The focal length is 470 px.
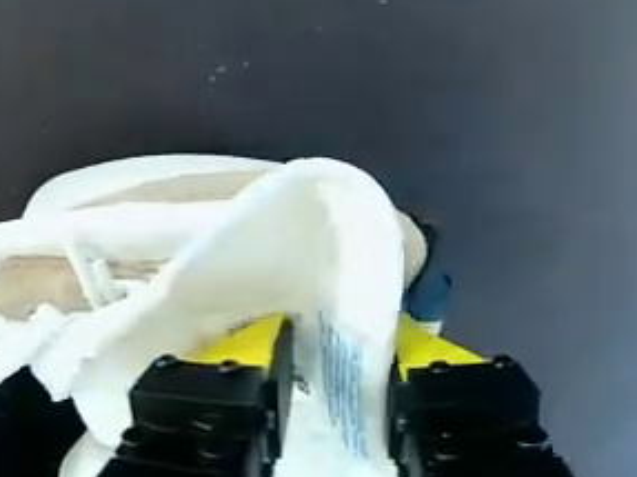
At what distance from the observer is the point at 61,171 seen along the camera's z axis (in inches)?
5.38

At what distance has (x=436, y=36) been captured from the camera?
0.517 ft

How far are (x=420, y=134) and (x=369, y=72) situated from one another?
1.16 inches

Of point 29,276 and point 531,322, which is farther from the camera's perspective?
point 531,322

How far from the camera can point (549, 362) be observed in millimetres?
206

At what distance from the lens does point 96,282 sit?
0.109 m

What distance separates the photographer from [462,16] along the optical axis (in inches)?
6.24

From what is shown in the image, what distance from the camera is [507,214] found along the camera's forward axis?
181mm

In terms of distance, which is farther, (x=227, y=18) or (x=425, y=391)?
(x=227, y=18)

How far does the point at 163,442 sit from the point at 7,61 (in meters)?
0.130

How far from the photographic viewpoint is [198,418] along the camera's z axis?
7.9cm

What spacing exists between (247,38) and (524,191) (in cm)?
12.6

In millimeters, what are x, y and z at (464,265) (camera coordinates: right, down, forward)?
(58, 12, 180)

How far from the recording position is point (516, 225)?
0.183 m

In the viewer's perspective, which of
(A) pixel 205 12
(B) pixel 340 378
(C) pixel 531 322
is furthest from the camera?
(C) pixel 531 322

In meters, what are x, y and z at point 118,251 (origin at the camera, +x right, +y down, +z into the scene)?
(-0.050, 0.005, 0.110)

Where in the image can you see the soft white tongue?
(338, 245)

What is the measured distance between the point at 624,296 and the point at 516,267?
0.087 m
